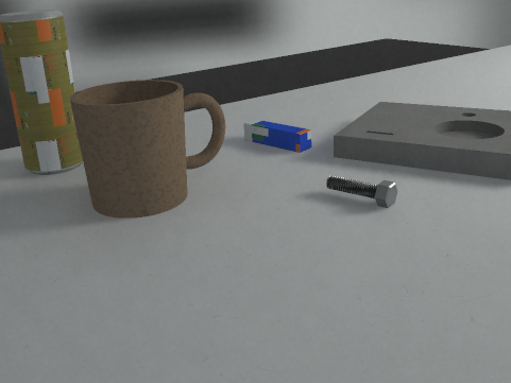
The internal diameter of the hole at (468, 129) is 2.1 in.
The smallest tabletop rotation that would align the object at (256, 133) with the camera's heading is 47 deg.
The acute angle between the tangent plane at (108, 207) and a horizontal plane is 87 deg.
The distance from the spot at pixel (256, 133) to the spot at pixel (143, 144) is 6.8 in.
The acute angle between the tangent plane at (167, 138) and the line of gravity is 3 deg.
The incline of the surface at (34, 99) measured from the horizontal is 90 deg.
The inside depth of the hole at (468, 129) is 0.4 in.
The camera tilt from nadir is 67 deg.
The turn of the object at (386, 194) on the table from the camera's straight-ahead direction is 52 deg.
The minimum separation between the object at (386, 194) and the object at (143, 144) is 3.3 in.
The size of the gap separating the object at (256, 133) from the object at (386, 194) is 3.4 in.
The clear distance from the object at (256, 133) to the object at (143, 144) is 3.2 in.
